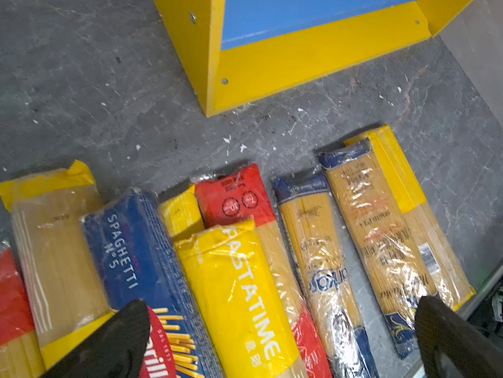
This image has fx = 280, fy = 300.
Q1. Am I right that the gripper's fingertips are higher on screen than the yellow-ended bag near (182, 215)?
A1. no

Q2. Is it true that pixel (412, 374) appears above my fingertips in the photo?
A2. no

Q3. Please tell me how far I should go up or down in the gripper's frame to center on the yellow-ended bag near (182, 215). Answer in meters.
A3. 0.108 m down

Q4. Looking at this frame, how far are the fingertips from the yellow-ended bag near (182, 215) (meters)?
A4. 0.250 m

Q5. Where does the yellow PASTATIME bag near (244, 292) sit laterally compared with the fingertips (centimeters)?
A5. 3.8 cm to the left

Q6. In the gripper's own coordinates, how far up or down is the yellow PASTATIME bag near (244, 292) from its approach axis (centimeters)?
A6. 15.4 cm down

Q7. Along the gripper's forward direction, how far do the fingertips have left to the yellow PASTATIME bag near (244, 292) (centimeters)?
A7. 13.5 cm

